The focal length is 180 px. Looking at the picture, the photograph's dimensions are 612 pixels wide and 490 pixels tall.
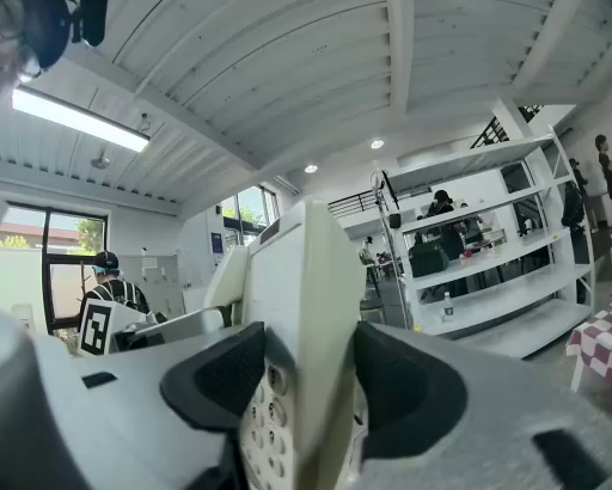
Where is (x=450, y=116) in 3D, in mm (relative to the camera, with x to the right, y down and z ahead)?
(1733, -1510, 1501)

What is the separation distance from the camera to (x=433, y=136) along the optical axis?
15.768ft

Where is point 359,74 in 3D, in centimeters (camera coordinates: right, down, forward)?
(51.4, -161.4, 126.3)

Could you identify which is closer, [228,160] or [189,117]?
[189,117]

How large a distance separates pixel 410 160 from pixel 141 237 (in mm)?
7416

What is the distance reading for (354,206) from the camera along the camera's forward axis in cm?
708.8

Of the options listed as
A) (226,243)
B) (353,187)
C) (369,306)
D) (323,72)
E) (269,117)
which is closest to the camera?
(323,72)

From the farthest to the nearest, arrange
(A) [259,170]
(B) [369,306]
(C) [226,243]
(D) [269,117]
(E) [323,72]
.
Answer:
1. (C) [226,243]
2. (A) [259,170]
3. (B) [369,306]
4. (D) [269,117]
5. (E) [323,72]

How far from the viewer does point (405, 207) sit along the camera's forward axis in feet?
19.30

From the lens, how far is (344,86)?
4.577ft

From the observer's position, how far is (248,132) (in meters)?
1.79

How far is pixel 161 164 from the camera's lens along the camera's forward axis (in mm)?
1824

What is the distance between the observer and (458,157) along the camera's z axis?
1.05 metres

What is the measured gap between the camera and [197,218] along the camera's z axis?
11.291 feet

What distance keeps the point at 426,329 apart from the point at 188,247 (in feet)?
12.24

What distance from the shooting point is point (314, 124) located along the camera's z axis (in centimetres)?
189.9

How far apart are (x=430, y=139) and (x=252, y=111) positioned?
249.23 inches

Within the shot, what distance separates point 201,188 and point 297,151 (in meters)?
1.79

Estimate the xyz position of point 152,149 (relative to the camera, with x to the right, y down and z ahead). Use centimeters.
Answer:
(-177.5, -107.6, 152.6)

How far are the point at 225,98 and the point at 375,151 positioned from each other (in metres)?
6.18

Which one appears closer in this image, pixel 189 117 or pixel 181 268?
pixel 189 117

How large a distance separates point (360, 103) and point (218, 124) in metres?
1.59
